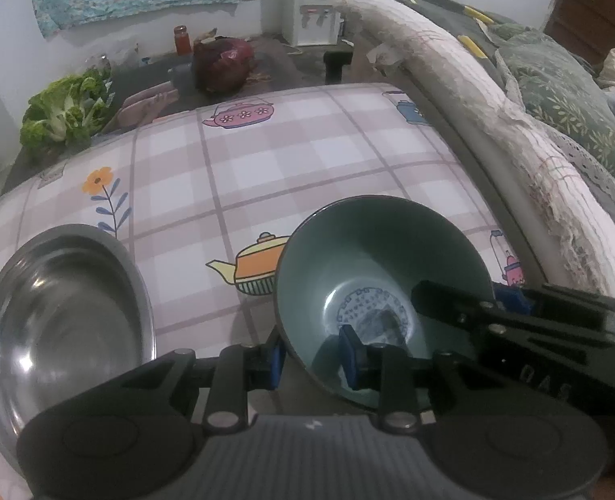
[request] The spot at x=382, y=311 vs the spot at x=146, y=94, which is nearer the lens?
[reply] The spot at x=382, y=311
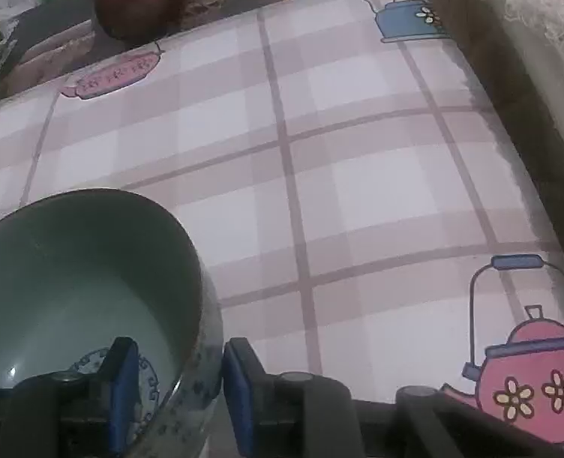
[request] The spot at x=202, y=208 vs the spot at x=26, y=342, which is nearer the lens?
[reply] The spot at x=26, y=342
